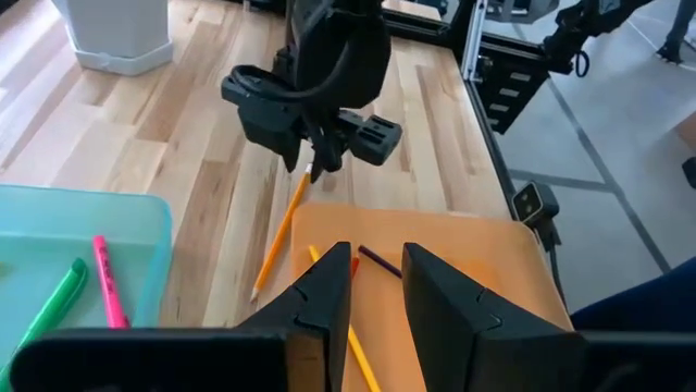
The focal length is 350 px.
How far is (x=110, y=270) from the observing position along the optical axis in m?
0.310

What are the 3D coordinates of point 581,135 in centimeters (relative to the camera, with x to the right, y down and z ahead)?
(153.1, -42.1, 231.4)

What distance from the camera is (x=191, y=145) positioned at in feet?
1.403

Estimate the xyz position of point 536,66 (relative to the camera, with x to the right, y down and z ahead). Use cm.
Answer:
(40.8, -28.9, 76.5)

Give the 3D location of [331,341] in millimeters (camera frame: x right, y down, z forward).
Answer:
(-4, 26, 65)

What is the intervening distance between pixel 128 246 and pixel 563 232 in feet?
6.197

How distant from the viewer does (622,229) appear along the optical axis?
183.8 centimetres

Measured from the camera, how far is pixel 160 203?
0.995ft

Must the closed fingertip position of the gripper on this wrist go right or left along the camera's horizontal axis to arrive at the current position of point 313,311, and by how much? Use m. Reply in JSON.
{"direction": "left", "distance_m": 0.017}

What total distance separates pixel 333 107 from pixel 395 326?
21.3 centimetres

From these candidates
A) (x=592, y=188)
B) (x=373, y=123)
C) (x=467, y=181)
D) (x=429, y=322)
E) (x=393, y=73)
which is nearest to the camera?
(x=429, y=322)

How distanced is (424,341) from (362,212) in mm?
258

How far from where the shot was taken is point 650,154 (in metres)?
2.364

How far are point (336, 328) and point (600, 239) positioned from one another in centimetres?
212.0

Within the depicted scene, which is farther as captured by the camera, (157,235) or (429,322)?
(157,235)

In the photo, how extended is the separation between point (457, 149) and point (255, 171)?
0.303 meters

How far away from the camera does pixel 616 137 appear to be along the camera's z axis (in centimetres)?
240.4

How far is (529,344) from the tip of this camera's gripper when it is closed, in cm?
6.5

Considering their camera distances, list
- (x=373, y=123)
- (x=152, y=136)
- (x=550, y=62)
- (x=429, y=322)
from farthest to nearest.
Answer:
(x=550, y=62) > (x=152, y=136) > (x=373, y=123) > (x=429, y=322)

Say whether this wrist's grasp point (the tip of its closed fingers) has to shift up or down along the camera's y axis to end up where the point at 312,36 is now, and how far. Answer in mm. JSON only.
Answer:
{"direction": "up", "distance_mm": 130}

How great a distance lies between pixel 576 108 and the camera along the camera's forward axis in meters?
2.531

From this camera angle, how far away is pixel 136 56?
46.4 cm

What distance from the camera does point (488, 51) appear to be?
0.744 metres

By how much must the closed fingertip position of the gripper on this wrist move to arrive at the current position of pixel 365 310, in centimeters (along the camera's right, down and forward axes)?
(0.5, 9.0, 23.5)

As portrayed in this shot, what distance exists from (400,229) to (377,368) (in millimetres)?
134

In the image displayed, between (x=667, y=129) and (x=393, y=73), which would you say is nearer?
(x=393, y=73)

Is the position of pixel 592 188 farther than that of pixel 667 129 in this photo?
No
